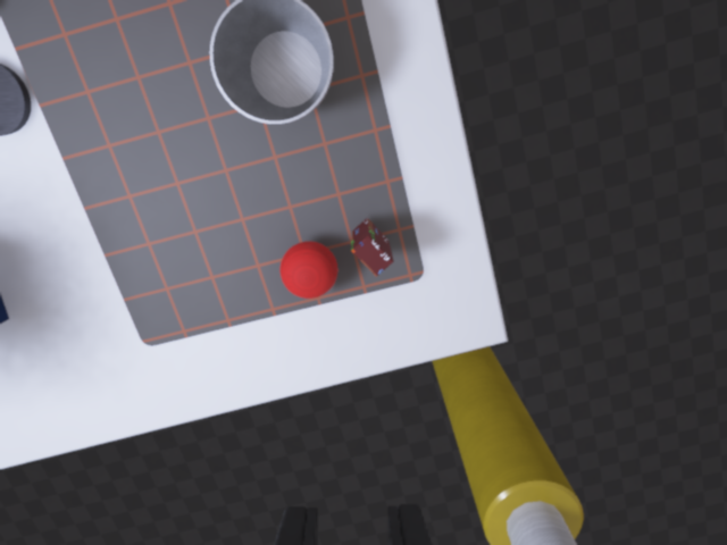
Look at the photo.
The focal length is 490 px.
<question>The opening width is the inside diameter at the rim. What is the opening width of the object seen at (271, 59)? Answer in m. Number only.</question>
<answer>0.068</answer>
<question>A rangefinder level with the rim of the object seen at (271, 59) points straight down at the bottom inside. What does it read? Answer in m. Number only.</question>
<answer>0.059</answer>
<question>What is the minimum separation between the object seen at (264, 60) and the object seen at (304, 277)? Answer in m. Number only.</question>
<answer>0.086</answer>
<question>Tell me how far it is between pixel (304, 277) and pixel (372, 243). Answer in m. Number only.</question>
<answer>0.058</answer>
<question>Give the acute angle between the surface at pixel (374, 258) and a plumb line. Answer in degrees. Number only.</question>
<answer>90</answer>
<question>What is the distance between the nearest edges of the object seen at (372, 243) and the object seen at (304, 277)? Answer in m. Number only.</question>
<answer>0.020</answer>
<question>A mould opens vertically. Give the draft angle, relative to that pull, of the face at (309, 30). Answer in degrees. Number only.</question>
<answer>13</answer>
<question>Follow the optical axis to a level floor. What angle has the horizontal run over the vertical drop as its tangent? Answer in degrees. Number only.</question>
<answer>17</answer>
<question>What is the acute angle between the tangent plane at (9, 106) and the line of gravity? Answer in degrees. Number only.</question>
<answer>90</answer>
